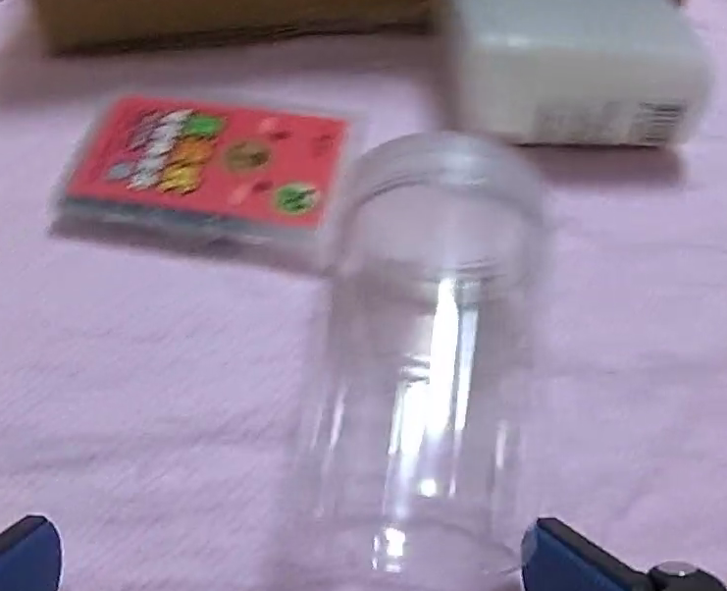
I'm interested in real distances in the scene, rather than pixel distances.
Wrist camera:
The distance from point (x=281, y=455) to point (x=167, y=465) is 2.8 cm.
The distance from point (x=290, y=344) to point (x=665, y=173) is 14.2 cm.
The distance from point (x=222, y=339) to point (x=146, y=476) is 4.2 cm.
Point (x=222, y=339) sits 19.1 cm from the camera.
Point (x=167, y=465) has a depth from the camera of 17.0 cm.
